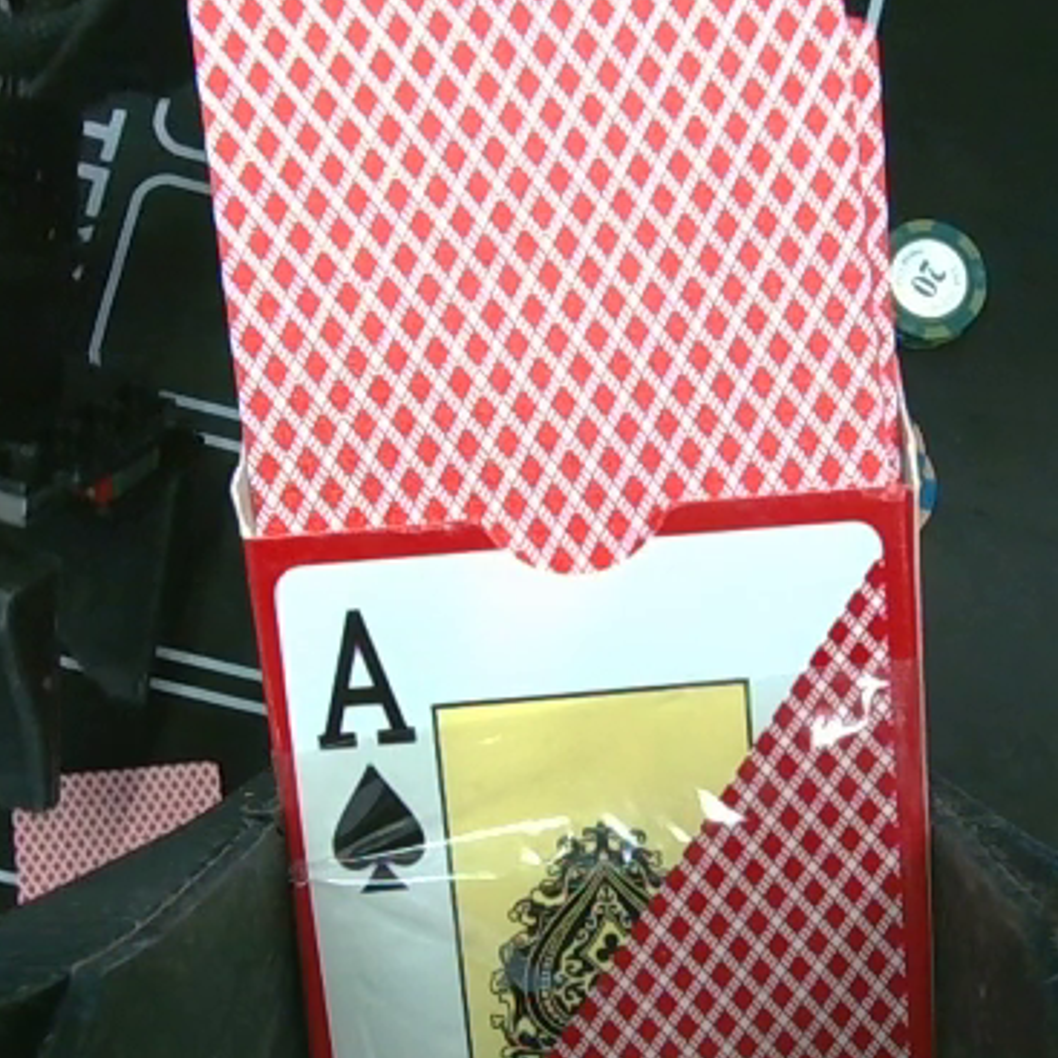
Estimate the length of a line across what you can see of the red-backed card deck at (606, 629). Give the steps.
Physical size ≈ 6.3 cm
Endpoints: (267, 657), (916, 605)
Size in the image = √((916 - 267)² + (657 - 605)²) = 651 px
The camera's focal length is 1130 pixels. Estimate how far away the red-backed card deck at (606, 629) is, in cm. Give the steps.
Depth = focal length × physical size / size in the image = 1130 × 6.3 / 651 = 10.9 cm
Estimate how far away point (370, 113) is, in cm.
10.6
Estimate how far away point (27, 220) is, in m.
0.253
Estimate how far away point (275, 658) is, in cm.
10.8
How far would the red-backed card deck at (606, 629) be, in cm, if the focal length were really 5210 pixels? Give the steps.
Depth = focal length × physical size / size in the image = 5210 × 6.3 / 651 = 50.4 cm
